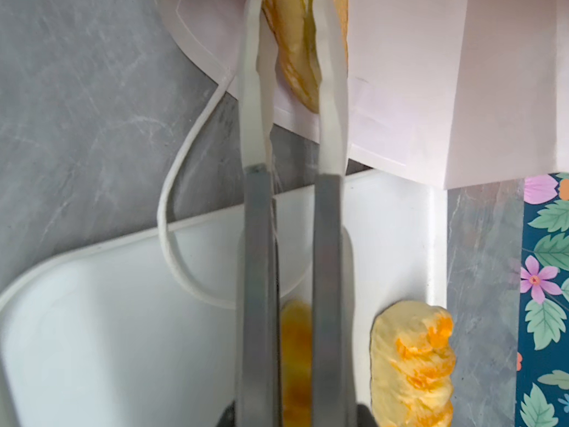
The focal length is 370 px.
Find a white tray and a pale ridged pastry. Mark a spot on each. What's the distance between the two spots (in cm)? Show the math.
White tray: pixel (103, 359), depth ≈ 15.8 cm
Pale ridged pastry: pixel (414, 359), depth ≈ 25.8 cm
Difference across the image ≈ 16.9 cm
Depth difference = 25.8 − 15.8 = 10.0 cm
Straight-line distance = √(difference across the image² + depth difference²) = √(16.9² + 10.0²) = 19.6 cm
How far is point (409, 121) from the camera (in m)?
0.230
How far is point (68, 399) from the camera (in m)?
0.151
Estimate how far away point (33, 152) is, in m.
0.136
